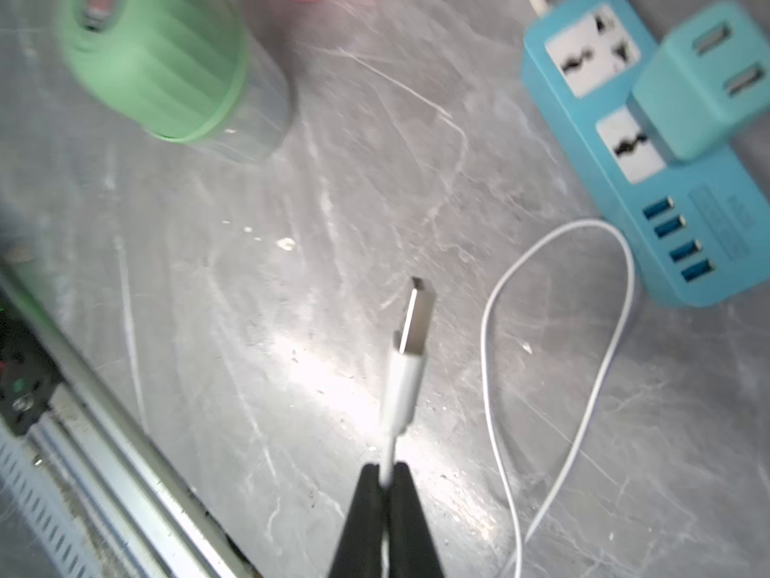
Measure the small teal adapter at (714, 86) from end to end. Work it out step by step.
Actual size ~ 4.2 cm
Opposite edges: (673, 29), (743, 125)
Size in the image = sqrt((743 - 673)**2 + (125 - 29)**2) = 119 px
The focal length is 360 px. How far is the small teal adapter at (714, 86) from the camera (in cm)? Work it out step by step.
Depth = focal length * actual size / size in the image = 360 * 4.2 / 119 = 12.7 cm
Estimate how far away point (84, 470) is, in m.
0.310
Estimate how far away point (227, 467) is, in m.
0.268
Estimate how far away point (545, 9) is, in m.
0.213
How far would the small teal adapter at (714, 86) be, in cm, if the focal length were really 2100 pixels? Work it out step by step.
Depth = focal length * actual size / size in the image = 2100 * 4.2 / 119 = 74.1 cm
